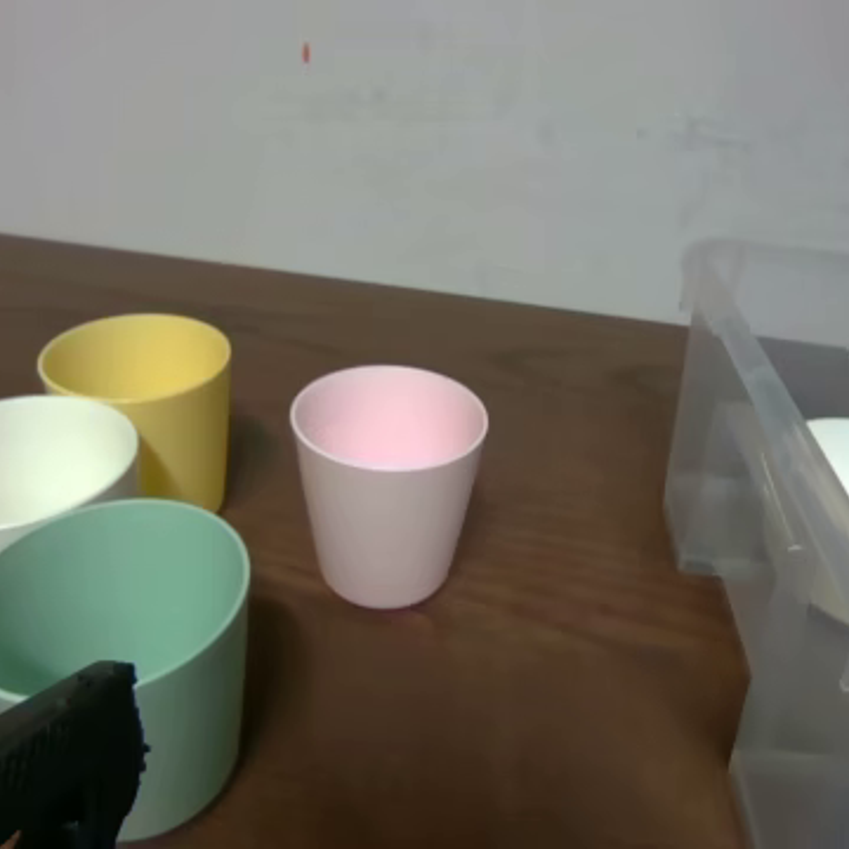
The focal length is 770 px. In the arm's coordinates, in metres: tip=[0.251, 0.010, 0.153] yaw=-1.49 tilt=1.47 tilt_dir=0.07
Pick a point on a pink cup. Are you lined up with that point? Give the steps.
Pink cup: pixel (387, 420)
Spot straight below the gripper: below the picture
Gap right in the picture ≈ -0.034 m
Gap up in the picture ≈ 0.228 m
Picture right, in the arm's axes = (cos(yaw), sin(yaw)) = (cos(-1.49), sin(-1.49)) = (0.081, -0.997)
Picture up, in the arm's axes = (-sin(yaw), cos(yaw)) = (0.997, 0.081)
Move = gap right · picture right + gap up · picture up = -0.034 · (0.081, -0.997) + 0.228 · (0.997, 0.081) = (0.225, 0.052) m
Goal = tip + move = (0.251, 0.010) + (0.225, 0.052) = (0.476, 0.062) m
Length of the move = √(0.225² + 0.052²) = 0.231 m
Lined up (within 0.02 m)? 0.231 ≥ 0.02, so no
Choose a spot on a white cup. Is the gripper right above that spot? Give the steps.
White cup: pixel (27, 458)
Spot straight below the gripper: below the picture
Gap right in the picture ≈ -0.166 m
Gap up in the picture ≈ 0.177 m
Picture right, in the arm's axes = (cos(yaw), sin(yaw)) = (cos(-1.49), sin(-1.49)) = (0.081, -0.997)
Picture up, in the arm's axes = (-sin(yaw), cos(yaw)) = (0.997, 0.081)
Move = gap right · picture right + gap up · picture up = -0.166 · (0.081, -0.997) + 0.177 · (0.997, 0.081) = (0.163, 0.180) m
Goal = tip + move = (0.251, 0.010) + (0.163, 0.180) = (0.414, 0.190) m
Length of the move = √(0.163² + 0.180²) = 0.243 m
Lined up (within 0.02 m)? 0.243 ≥ 0.02, so no
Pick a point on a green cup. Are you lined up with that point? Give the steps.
Green cup: pixel (116, 586)
Spot straight below the gripper: below the picture
Gap right in the picture ≈ -0.111 m
Gap up in the picture ≈ 0.123 m
Picture right, in the arm's axes = (cos(yaw), sin(yaw)) = (cos(-1.49), sin(-1.49)) = (0.081, -0.997)
Picture up, in the arm's axes = (-sin(yaw), cos(yaw)) = (0.997, 0.081)
Move = gap right · picture right + gap up · picture up = -0.111 · (0.081, -0.997) + 0.123 · (0.997, 0.081) = (0.114, 0.121) m
Goal = tip + move = (0.251, 0.010) + (0.114, 0.121) = (0.365, 0.131) m
Length of the move = √(0.114² + 0.121²) = 0.166 m
Lined up (within 0.02 m)? 0.166 ≥ 0.02, so no
